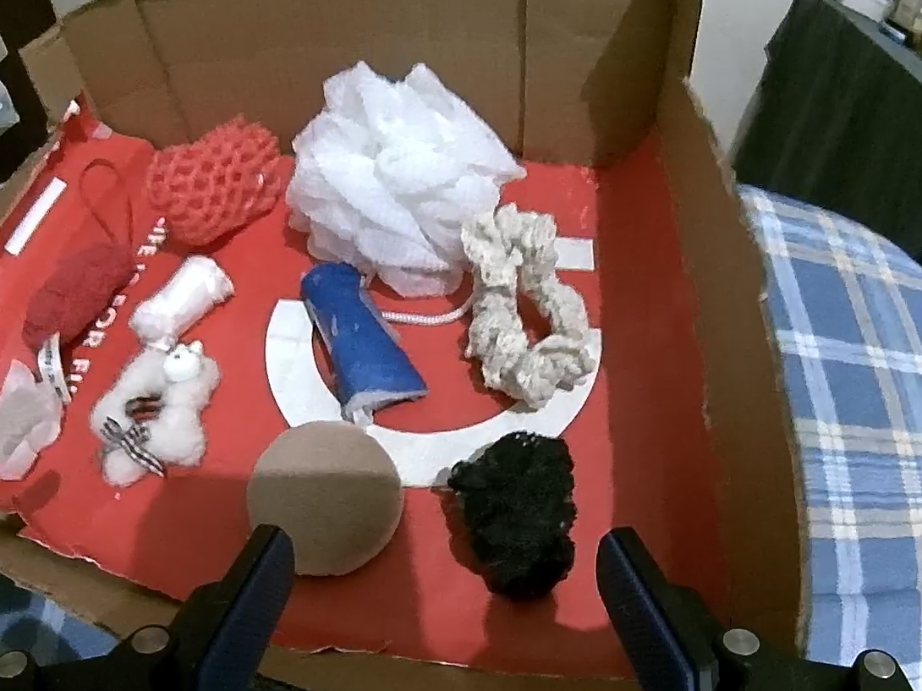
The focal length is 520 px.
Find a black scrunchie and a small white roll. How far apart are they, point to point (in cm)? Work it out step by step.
Black scrunchie: pixel (518, 507), depth ≈ 13.8 cm
Small white roll: pixel (183, 299), depth ≈ 20.0 cm
Offset across the image ≈ 14.8 cm
Depth offset = 20.0 − 13.8 = 6.2 cm
Total distance = √(offset across the image² + depth offset²) = √(14.8² + 6.2²) = 16.0 cm
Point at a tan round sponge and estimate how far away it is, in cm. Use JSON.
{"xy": [323, 498], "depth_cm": 16.3}
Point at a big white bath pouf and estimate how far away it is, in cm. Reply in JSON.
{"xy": [395, 177], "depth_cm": 18.6}
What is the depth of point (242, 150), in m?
0.218
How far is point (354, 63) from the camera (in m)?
0.228
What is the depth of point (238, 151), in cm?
21.6
